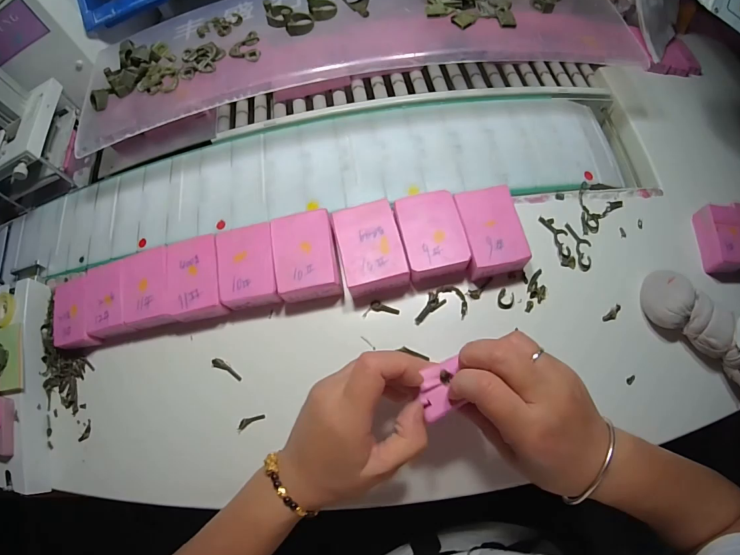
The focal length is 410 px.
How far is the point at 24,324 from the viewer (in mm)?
337

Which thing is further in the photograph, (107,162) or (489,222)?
(107,162)

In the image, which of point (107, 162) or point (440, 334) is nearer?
point (440, 334)

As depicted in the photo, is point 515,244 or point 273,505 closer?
point 273,505

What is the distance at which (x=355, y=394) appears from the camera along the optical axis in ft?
0.773

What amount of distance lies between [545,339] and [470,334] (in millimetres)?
71

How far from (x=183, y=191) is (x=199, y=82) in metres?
0.126

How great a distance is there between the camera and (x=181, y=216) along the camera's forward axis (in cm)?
39.4

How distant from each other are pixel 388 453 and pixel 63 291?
1.263ft

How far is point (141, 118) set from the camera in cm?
33.4

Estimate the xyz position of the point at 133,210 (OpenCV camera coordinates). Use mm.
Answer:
(-266, -80, 403)

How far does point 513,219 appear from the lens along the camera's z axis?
1.112ft

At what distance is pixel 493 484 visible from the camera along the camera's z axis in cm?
30.3

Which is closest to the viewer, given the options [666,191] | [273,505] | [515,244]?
[273,505]

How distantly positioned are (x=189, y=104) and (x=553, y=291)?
377 millimetres

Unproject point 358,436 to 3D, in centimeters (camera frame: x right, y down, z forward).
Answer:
(-0.5, 9.6, 23.6)

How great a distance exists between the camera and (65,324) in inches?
13.50

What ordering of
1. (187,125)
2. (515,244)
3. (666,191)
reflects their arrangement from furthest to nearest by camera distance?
(187,125) > (666,191) > (515,244)

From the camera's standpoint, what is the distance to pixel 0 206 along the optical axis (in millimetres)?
468

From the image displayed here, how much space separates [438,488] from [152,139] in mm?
503

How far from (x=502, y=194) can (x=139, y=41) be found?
423 millimetres

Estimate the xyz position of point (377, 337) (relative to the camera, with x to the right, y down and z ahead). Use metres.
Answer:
(0.006, 0.052, 0.351)

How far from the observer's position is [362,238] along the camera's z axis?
13.48 inches
